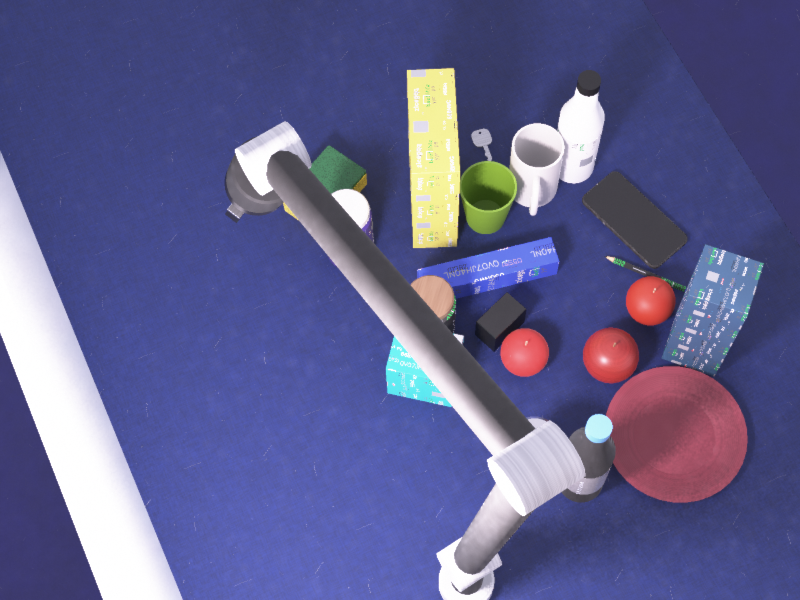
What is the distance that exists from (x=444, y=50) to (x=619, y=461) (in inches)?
26.66

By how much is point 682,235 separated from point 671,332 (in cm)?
17.8

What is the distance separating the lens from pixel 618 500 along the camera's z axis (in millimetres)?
1876

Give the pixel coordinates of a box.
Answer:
(497,268)

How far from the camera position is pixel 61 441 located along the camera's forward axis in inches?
51.05

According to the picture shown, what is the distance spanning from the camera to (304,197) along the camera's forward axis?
4.510 ft

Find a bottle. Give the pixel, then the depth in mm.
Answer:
[581, 129], 1921 mm

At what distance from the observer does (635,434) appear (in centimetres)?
190.6

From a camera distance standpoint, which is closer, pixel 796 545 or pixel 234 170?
pixel 234 170

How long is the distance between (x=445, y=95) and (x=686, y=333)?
0.436 metres

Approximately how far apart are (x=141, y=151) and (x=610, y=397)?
0.760 meters

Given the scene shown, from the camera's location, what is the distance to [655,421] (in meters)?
1.913

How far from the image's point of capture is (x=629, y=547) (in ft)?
6.076

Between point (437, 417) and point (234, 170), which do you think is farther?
point (437, 417)

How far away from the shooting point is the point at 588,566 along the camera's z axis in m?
1.843

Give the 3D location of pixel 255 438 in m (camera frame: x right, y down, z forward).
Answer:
(-0.193, 0.185, 1.917)

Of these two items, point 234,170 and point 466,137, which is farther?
point 466,137

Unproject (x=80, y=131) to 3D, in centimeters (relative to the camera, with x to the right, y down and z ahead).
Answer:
(-46.7, -24.6, 210.3)

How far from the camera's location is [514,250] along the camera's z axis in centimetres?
196.8
